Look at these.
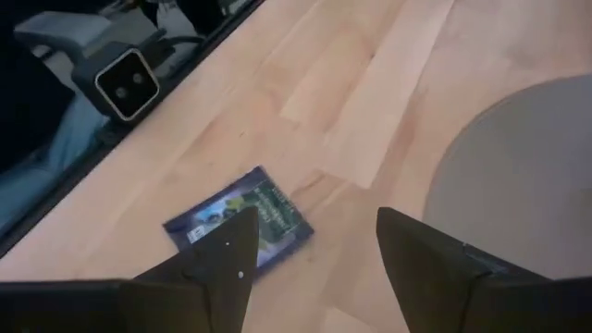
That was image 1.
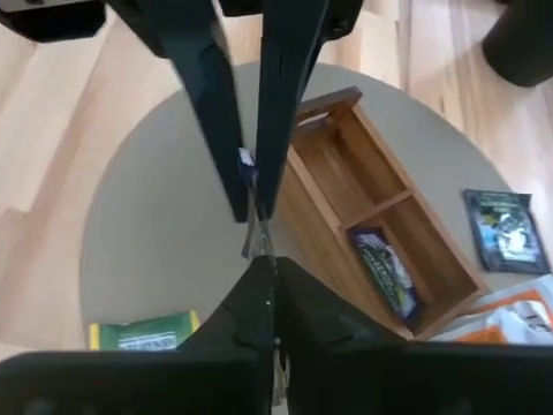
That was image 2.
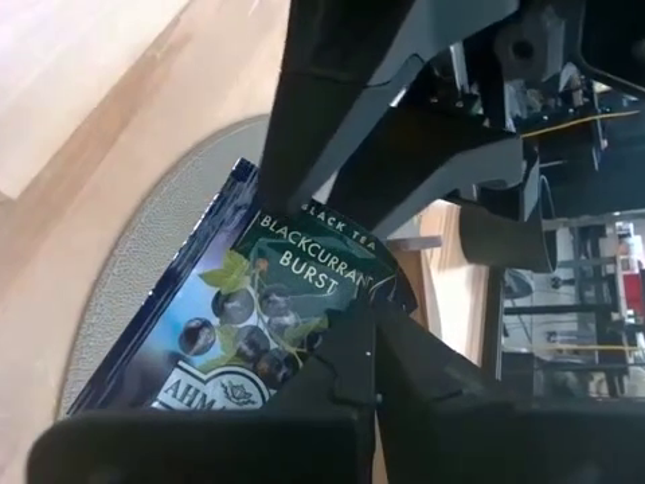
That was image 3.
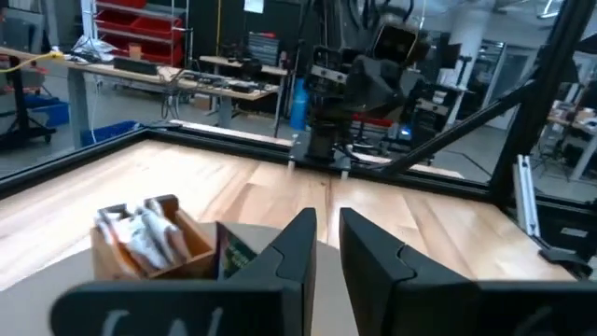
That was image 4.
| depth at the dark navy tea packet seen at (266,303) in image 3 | 10.9 centimetres. |
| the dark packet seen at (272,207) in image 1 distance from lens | 19.8 centimetres. |
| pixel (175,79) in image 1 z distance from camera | 27.9 centimetres. |
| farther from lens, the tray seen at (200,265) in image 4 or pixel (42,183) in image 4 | Pixel (42,183) in image 4. |
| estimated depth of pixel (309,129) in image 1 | 23.7 centimetres. |
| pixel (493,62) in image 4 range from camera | 380.2 centimetres. |
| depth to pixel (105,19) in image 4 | 383.8 centimetres. |
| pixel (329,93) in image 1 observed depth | 25.8 centimetres. |
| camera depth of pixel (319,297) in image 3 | 11.0 centimetres. |
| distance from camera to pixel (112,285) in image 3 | 17.1 centimetres. |
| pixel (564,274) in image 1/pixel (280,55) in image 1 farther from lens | Pixel (280,55) in image 1. |
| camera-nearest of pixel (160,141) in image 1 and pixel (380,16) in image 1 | Pixel (160,141) in image 1. |
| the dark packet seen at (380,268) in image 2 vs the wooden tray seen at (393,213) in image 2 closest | The dark packet. |
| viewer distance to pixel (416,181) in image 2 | 33.8 centimetres. |
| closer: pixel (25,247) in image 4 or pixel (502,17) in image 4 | Pixel (25,247) in image 4. |
